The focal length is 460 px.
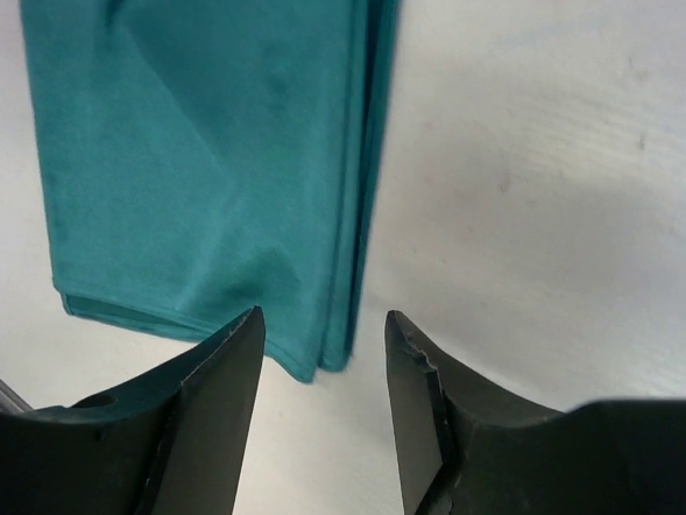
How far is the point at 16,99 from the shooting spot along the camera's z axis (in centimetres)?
32.9

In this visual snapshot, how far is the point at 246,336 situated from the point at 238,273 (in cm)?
13.0

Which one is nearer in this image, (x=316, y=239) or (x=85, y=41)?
(x=316, y=239)

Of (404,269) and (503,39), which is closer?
(503,39)

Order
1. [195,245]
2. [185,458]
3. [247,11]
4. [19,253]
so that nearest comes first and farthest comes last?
[185,458], [247,11], [195,245], [19,253]

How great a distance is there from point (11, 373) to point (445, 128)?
408 millimetres

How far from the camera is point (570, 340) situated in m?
0.173

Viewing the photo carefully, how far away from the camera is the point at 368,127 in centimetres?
20.2

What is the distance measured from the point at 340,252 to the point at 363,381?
0.064 m

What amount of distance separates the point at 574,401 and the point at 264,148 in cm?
17.8

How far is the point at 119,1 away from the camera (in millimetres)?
267

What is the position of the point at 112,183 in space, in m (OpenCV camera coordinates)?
(-0.146, -0.047, 0.289)

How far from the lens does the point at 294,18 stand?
214 millimetres

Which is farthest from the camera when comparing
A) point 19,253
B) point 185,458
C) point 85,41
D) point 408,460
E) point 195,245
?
point 19,253

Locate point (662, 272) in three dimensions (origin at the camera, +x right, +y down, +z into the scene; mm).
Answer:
(111, 5, 157)

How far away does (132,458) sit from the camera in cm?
5.6

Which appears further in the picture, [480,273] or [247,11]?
[247,11]

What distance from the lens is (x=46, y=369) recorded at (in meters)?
0.354

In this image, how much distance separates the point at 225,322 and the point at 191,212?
6.5 cm

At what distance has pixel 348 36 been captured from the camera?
0.202 meters

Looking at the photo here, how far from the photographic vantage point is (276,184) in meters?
0.228

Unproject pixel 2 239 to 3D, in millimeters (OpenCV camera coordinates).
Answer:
(-272, -14, 361)

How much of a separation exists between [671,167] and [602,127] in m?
0.026
